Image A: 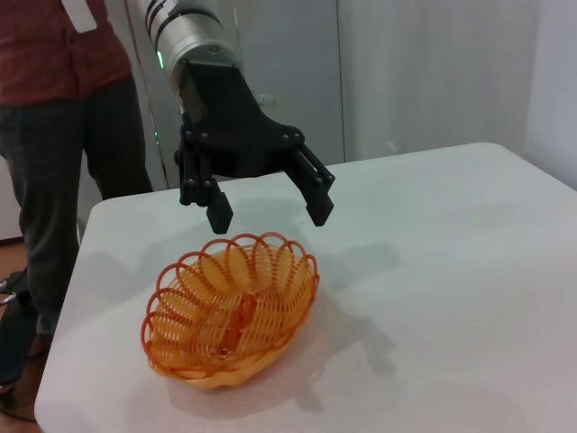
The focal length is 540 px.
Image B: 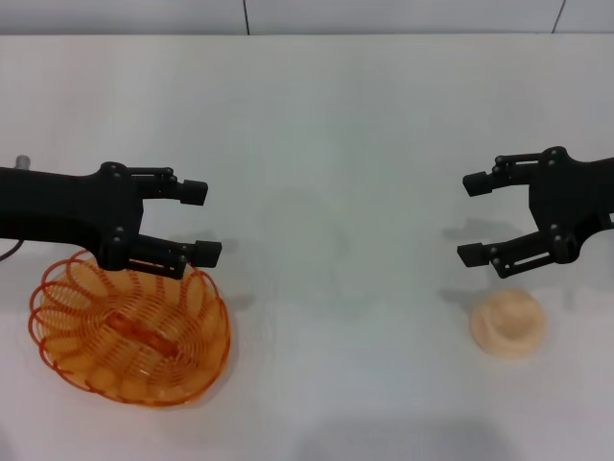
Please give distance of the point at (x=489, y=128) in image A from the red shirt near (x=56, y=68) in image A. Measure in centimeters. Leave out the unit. 75.3
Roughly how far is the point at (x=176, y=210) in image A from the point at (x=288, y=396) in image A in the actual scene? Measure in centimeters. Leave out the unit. 36.1
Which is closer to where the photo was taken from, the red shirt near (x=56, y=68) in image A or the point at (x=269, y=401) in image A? point at (x=269, y=401) in image A
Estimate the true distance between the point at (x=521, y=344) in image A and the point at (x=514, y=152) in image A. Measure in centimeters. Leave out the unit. 49.5
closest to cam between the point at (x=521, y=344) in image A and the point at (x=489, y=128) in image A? point at (x=521, y=344) in image A
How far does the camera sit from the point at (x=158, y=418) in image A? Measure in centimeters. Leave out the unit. 41.2
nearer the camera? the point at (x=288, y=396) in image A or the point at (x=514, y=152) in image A point at (x=288, y=396) in image A
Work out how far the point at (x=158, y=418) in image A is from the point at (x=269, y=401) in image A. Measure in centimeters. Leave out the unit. 8.3
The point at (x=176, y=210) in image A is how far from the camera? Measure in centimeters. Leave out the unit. 71.7
